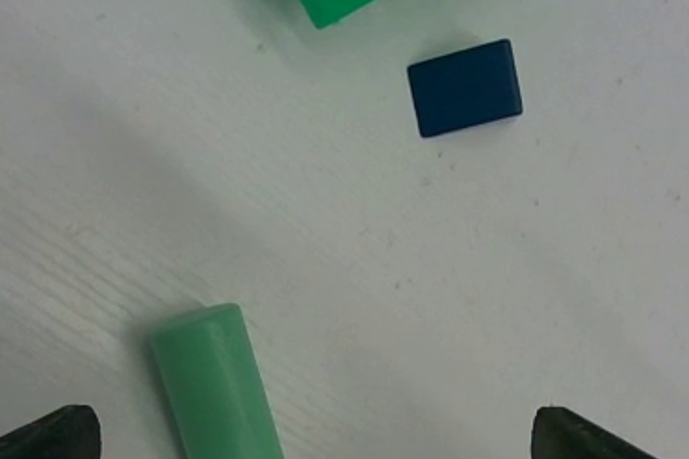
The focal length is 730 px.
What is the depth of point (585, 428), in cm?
12.6
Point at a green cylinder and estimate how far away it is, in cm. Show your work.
Pixel: (220, 406)
Endpoints: (173, 420), (266, 393)
Span in the image = sqrt((266 - 173)^2 + (420 - 393)^2) = 97 px
Real span: about 2.9 cm
Depth = focal length * real span / span in the image = 730 * 2.9 / 97 = 21.8 cm
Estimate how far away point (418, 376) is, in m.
0.292
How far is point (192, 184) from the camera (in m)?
0.237
